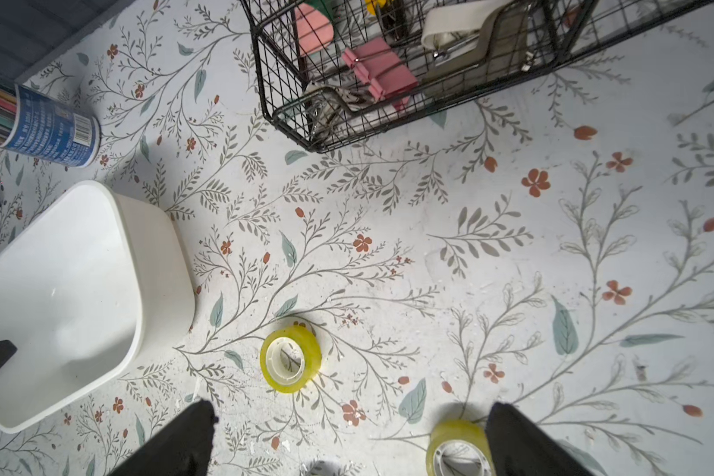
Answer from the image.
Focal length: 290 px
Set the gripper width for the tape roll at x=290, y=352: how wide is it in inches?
around 2.0 inches
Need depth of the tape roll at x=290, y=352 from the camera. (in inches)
around 10.1 inches
